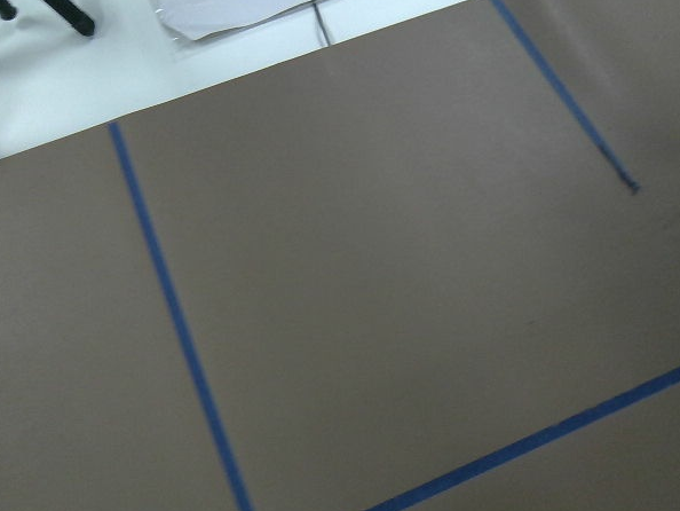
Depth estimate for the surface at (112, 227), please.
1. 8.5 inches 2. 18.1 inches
2
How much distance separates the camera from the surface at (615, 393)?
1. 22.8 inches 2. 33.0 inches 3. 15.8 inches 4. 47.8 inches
3
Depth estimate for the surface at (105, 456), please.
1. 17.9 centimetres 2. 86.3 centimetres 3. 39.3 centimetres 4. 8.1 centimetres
3
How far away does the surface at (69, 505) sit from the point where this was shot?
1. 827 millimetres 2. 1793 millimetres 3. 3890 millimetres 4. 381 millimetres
4
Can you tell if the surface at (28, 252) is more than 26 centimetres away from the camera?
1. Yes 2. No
1
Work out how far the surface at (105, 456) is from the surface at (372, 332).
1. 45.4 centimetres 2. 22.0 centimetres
2
